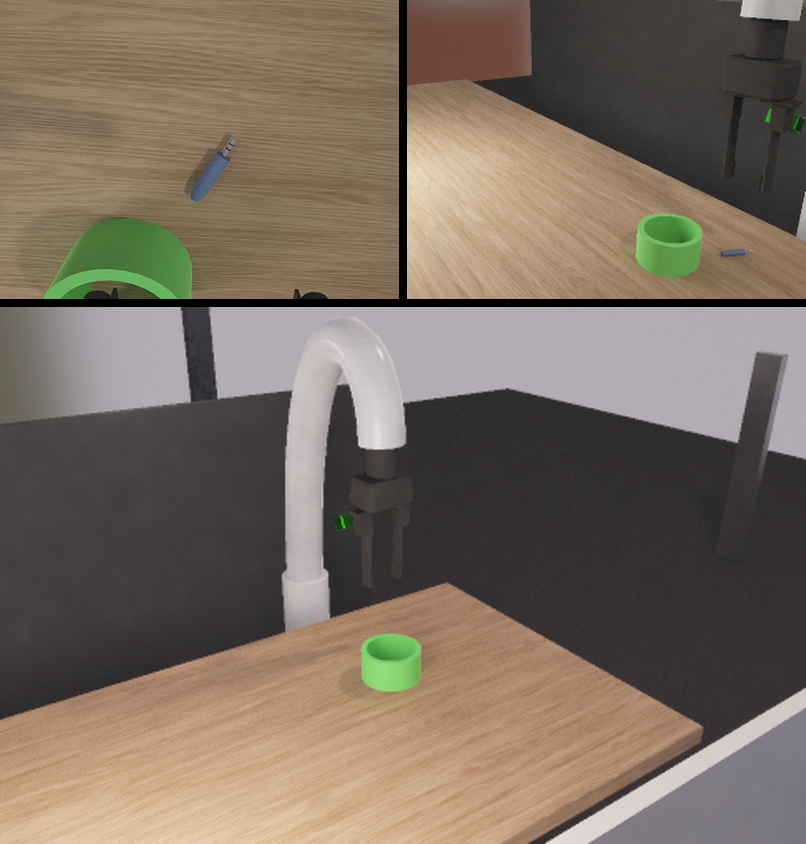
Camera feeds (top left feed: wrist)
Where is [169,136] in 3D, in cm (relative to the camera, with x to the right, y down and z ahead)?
(-1.9, -0.8, 19.0)

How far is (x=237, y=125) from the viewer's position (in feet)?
0.615

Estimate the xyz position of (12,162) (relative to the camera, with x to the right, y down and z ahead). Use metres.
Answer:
(-0.122, 0.009, 0.198)

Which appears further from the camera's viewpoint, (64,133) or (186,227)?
(186,227)

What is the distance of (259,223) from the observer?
0.215 m

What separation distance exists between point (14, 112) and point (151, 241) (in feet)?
0.382

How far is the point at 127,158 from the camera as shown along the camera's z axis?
19.6 centimetres

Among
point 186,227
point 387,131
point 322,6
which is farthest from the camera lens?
point 186,227

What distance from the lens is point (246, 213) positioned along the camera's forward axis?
212 mm

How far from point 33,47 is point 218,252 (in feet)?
0.591

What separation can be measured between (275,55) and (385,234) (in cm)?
15.4

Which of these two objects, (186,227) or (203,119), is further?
(186,227)

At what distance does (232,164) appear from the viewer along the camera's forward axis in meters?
0.197

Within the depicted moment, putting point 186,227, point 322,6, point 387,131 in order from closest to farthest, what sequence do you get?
point 322,6, point 387,131, point 186,227

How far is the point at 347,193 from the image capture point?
205 mm

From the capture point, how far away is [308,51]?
170 millimetres

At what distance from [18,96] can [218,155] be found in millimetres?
125

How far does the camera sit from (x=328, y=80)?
6.95 inches

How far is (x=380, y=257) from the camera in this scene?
226 mm

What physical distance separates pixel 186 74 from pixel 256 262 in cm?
14.9

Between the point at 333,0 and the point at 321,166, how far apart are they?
0.321 feet

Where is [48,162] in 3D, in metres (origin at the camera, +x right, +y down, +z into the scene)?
(-0.099, 0.008, 0.198)
